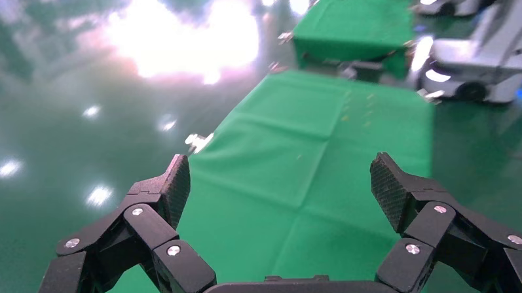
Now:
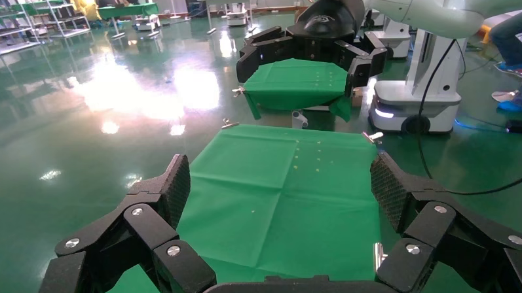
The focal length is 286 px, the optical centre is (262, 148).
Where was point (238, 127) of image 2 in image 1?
[286, 72]
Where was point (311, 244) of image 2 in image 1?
[357, 194]
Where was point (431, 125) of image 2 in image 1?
[490, 93]
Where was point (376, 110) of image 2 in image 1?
[428, 72]
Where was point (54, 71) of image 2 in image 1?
[97, 7]
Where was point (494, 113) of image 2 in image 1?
out of view
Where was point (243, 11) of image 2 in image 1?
out of view
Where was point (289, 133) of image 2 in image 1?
[339, 84]
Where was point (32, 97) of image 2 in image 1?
[76, 33]
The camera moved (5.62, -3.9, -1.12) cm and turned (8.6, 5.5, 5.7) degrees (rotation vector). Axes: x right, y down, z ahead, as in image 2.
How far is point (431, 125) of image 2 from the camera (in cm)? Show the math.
Match in image 1: (490, 93)
Lens distortion: small
Without the rotation = (490, 93) rotated by (-8.6, -5.5, -5.7) degrees = (440, 120)
Parallax in x = 440 − 431 = 9 px, too small to triangulate
Depth by eye ≈ 202.6 cm
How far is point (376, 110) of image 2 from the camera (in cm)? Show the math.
Match in image 1: (428, 72)
Lens distortion: small
Without the rotation = (428, 72) rotated by (-8.6, -5.5, -5.7) degrees = (383, 106)
Parallax in x = 383 − 376 = 7 px, too small to triangulate
Depth by eye ≈ 208.6 cm
